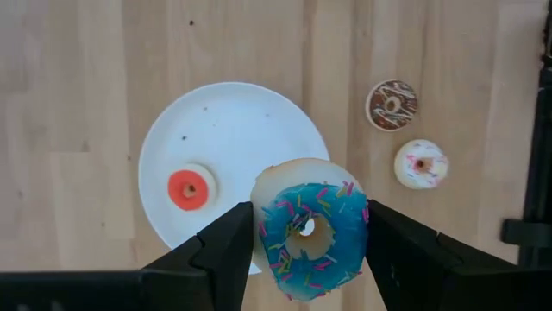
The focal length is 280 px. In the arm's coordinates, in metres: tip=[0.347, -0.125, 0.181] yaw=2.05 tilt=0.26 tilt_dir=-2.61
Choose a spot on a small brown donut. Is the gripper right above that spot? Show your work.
Small brown donut: pixel (392, 104)
Spot straight below the gripper: (303, 207)
Error right in the picture ~ 0.094 m
Error up in the picture ~ 0.056 m
Picture right, in the arm's axes = (cos(yaw), sin(yaw)) = (cos(2.05), sin(2.05)) = (-0.461, 0.887)
Picture up, in the arm's axes = (-sin(yaw), cos(yaw)) = (-0.887, -0.461)
Move = error right * picture right + error up * picture up = 0.094 * (-0.461, 0.887) + 0.056 * (-0.887, -0.461) = (-0.093, 0.058) m
New position = tip + move = (0.347, -0.125) + (-0.093, 0.058) = (0.254, -0.067) m
Length of the move = sqrt((-0.093)**2 + 0.058**2) = 0.110 m
Lined up (within 0.02 m)? 0.110 >= 0.02, so no
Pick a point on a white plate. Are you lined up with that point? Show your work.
White plate: pixel (230, 121)
Spot straight below the gripper: (303, 207)
Error right in the picture ~ -0.062 m
Error up in the picture ~ 0.043 m
Picture right, in the arm's axes = (cos(yaw), sin(yaw)) = (cos(2.05), sin(2.05)) = (-0.461, 0.887)
Picture up, in the arm's axes = (-sin(yaw), cos(yaw)) = (-0.887, -0.461)
Move = error right * picture right + error up * picture up = -0.062 * (-0.461, 0.887) + 0.043 * (-0.887, -0.461) = (-0.010, -0.075) m
New position = tip + move = (0.347, -0.125) + (-0.010, -0.075) = (0.337, -0.200) m
Length of the move = sqrt((-0.010)**2 + (-0.075)**2) = 0.076 m
Lined up (within 0.02 m)? 0.076 >= 0.02, so no
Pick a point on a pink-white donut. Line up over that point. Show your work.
Pink-white donut: pixel (421, 162)
Spot straight below the gripper: (303, 207)
Error right in the picture ~ 0.125 m
Error up in the picture ~ 0.000 m
Picture right, in the arm's axes = (cos(yaw), sin(yaw)) = (cos(2.05), sin(2.05)) = (-0.461, 0.887)
Picture up, in the arm's axes = (-sin(yaw), cos(yaw)) = (-0.887, -0.461)
Move = error right * picture right + error up * picture up = 0.125 * (-0.461, 0.887) + 0.000 * (-0.887, -0.461) = (-0.058, 0.111) m
New position = tip + move = (0.347, -0.125) + (-0.058, 0.111) = (0.289, -0.014) m
Length of the move = sqrt((-0.058)**2 + 0.111**2) = 0.125 m
Lined up before moving (within 0.02 m)? 0.125 >= 0.02, so no
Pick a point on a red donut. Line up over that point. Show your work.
Red donut: pixel (191, 187)
Spot straight below the gripper: (303, 207)
Error right in the picture ~ -0.103 m
Error up in the picture ~ -0.024 m (measured in the arm's xy plane; from this camera angle, the point appears above the landing spot)
Picture right, in the arm's axes = (cos(yaw), sin(yaw)) = (cos(2.05), sin(2.05)) = (-0.461, 0.887)
Picture up, in the arm's axes = (-sin(yaw), cos(yaw)) = (-0.887, -0.461)
Move = error right * picture right + error up * picture up = -0.103 * (-0.461, 0.887) + (-0.024) * (-0.887, -0.461) = (0.069, -0.080) m
New position = tip + move = (0.347, -0.125) + (0.069, -0.080) = (0.416, -0.205) m
Length of the move = sqrt(0.069**2 + (-0.080)**2) = 0.106 m
Lined up before moving (within 0.02 m)? 0.106 >= 0.02, so no
